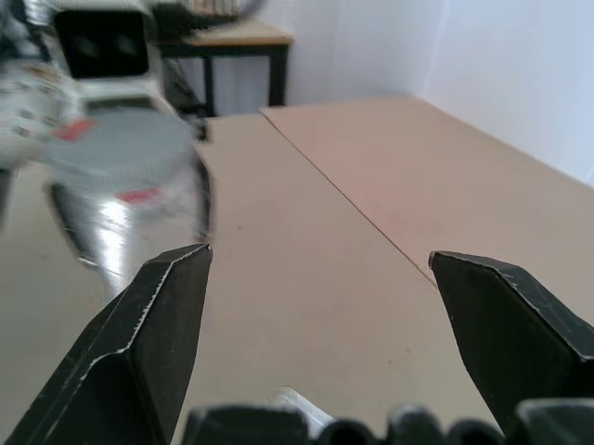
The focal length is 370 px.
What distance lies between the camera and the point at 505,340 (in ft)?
0.234

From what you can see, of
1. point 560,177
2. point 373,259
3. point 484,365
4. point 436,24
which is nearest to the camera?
point 484,365

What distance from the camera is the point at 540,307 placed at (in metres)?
0.065

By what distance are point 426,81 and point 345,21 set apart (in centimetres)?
32.5

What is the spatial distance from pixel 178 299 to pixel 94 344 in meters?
0.020

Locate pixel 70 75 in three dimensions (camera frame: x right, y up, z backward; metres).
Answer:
(-0.103, 0.068, -0.167)

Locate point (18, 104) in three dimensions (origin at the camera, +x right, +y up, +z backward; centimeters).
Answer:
(-16.6, 7.2, -21.9)

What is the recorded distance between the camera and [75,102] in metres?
0.173

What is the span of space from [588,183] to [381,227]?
38.5 cm

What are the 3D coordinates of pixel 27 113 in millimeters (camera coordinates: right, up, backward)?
(-163, 67, -223)

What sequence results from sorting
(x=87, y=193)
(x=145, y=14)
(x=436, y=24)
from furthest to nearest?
1. (x=436, y=24)
2. (x=145, y=14)
3. (x=87, y=193)

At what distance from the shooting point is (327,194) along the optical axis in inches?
19.56

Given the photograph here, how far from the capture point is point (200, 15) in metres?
0.191

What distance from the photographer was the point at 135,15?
0.523 feet

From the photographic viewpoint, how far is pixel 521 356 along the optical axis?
67 millimetres

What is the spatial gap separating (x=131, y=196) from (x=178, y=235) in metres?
0.023

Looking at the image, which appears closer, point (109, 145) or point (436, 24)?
point (109, 145)

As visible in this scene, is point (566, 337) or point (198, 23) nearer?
point (566, 337)

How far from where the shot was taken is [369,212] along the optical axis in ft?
1.540

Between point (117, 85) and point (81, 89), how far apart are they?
0.016m

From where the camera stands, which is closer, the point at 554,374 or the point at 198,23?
the point at 554,374

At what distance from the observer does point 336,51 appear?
1.057m
